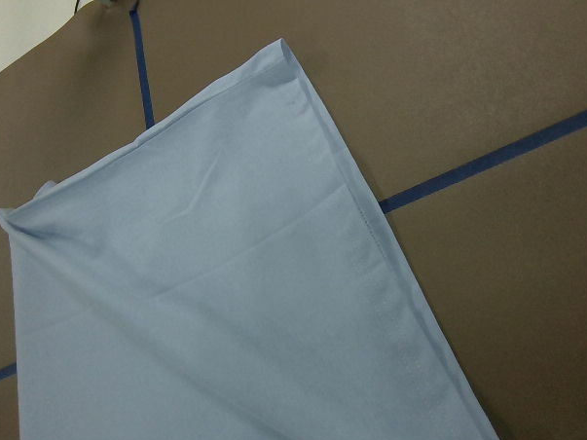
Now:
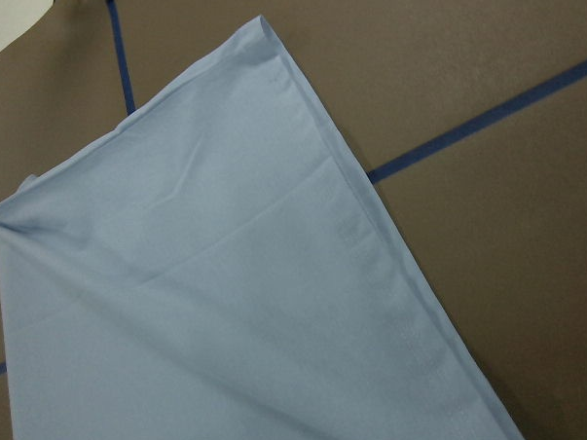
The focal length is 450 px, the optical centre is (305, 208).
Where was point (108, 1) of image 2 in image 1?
[131, 13]
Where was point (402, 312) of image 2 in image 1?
[408, 345]
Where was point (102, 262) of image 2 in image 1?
[115, 272]
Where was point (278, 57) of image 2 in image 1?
[297, 81]
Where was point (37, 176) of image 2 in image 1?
[55, 183]
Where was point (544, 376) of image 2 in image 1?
[545, 418]
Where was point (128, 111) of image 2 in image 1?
[146, 122]
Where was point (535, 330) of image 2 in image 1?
[539, 372]
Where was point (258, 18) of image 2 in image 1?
[279, 41]
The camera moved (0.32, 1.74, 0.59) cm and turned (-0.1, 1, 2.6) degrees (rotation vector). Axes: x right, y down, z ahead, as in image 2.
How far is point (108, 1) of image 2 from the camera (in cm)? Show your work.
Same point in image 1: (131, 13)
Lens distortion: small
Without the rotation = (131, 13) rotated by (0.1, -1, -2.6) degrees = (113, 19)
Shift in y = 19 - 1 = 18 px
Pixels from centre = 19 - 208 = -189 px
Depth = (focal length · move down - pixels from centre · move ahead) / shift = (450 · 1.74 - (-189) · 0.59) / 18 = (783 - (-111.51)) / 18 = 894.51 / 18 = 49.7 cm
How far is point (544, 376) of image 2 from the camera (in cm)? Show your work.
Same point in image 1: (545, 418)
Lens distortion: small
Without the rotation = (545, 418) rotated by (0.1, -1, -2.6) degrees = (544, 404)
Shift in y = 404 - 376 = 28 px
Pixels from centre = 404 - 208 = 196 px
Depth = (focal length · move down - pixels from centre · move ahead) / shift = (450 · 1.74 - 196 · 0.59) / 28 = (783 - 115.64) / 28 = 667.36 / 28 = 23.8 cm
